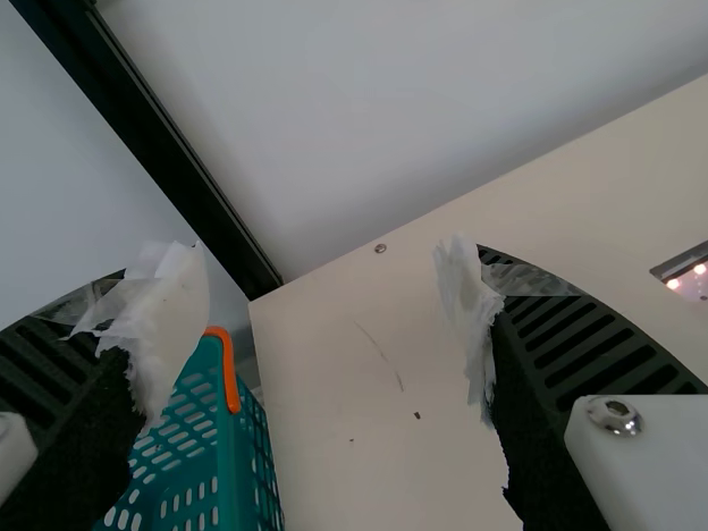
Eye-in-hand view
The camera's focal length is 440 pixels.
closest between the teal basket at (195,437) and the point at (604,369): The point at (604,369).
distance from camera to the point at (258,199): 51.8 cm.
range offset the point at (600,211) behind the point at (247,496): 13.1 cm.
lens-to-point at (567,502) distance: 6.7 cm.
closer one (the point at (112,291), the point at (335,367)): The point at (112,291).
